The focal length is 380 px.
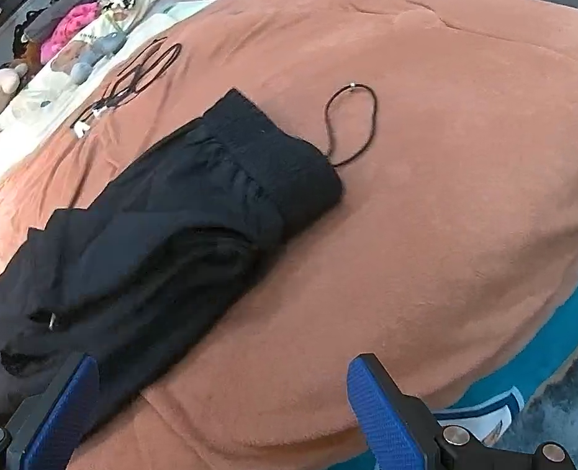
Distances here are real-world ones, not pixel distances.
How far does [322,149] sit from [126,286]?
0.174m

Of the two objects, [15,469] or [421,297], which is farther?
[421,297]

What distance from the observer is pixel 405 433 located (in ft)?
0.251

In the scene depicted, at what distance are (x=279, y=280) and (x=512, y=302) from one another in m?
0.143

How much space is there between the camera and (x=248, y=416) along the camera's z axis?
206mm

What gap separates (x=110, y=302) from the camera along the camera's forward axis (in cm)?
24.8

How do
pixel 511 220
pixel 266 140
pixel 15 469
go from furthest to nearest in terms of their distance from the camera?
pixel 266 140
pixel 511 220
pixel 15 469

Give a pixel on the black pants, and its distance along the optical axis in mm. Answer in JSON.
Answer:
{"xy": [166, 248], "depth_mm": 241}

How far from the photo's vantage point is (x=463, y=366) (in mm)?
197

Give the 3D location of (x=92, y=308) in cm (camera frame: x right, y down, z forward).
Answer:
(-13.5, 5.0, 25.2)

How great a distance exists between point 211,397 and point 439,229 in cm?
16.2

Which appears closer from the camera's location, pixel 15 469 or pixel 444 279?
pixel 15 469

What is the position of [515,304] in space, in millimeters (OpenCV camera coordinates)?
(129, 36, 200)

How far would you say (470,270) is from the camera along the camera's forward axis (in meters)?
0.196

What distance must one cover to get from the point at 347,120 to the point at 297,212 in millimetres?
102

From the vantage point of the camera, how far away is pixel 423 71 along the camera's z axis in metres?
0.307

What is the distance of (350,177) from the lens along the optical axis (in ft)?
0.897

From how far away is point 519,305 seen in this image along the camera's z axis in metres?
0.200
